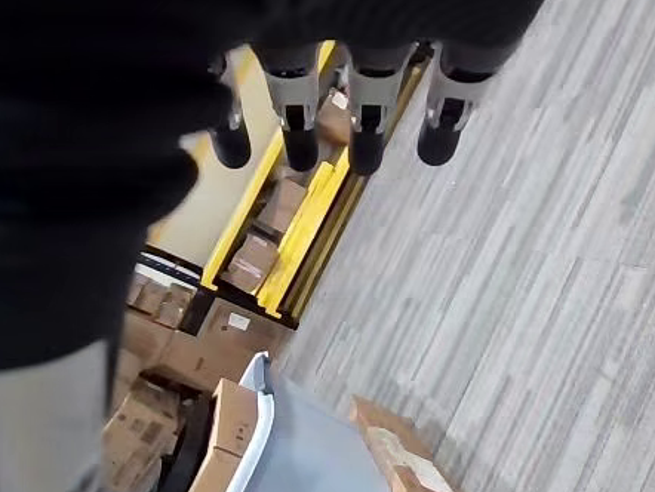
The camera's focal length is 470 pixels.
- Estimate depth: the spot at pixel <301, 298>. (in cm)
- 250.0 cm
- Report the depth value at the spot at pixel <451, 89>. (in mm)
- 165 mm
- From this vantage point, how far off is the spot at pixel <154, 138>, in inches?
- 2.9 in
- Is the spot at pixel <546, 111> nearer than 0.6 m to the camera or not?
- no
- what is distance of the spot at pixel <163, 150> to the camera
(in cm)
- 7.7 cm
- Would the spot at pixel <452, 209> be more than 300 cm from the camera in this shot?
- no
